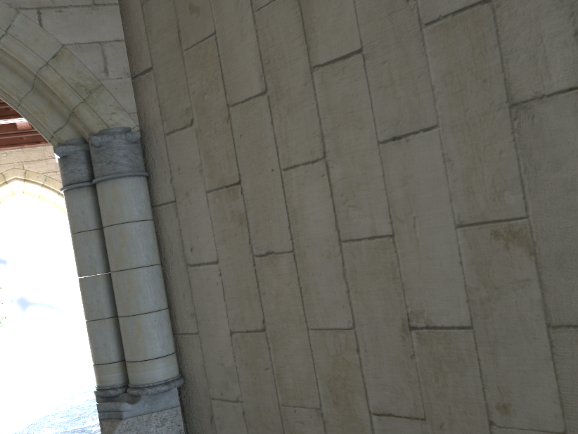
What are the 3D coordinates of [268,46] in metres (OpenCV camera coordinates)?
(-0.09, -0.70, 2.63)

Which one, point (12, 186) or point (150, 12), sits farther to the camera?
point (12, 186)

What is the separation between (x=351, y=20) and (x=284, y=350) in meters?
1.38

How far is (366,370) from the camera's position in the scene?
2.41 m

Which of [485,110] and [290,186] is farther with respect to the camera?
[290,186]

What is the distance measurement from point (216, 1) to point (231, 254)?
44.6 inches

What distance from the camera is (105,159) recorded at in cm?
311

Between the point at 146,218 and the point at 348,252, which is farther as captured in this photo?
the point at 146,218

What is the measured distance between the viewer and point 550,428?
6.35 feet

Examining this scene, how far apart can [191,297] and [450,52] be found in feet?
5.71

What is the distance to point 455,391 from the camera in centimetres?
215

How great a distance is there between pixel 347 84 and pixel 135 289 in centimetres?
149

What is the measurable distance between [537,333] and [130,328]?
1.95 meters

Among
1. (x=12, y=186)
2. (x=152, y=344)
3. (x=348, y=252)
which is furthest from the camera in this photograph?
(x=12, y=186)

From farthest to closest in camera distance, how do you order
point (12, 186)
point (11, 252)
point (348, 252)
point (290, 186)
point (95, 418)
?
point (11, 252) → point (12, 186) → point (95, 418) → point (290, 186) → point (348, 252)

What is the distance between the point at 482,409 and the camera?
2.09 m

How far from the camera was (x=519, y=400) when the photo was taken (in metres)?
2.00

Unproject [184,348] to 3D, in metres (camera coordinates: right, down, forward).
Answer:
(-0.55, 0.69, 3.21)

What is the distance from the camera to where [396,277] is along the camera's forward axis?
89.9 inches

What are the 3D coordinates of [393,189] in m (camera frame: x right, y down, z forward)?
(0.38, -0.10, 2.27)

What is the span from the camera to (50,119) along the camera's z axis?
127 inches

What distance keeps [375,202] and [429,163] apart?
260mm

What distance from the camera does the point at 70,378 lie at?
6672mm
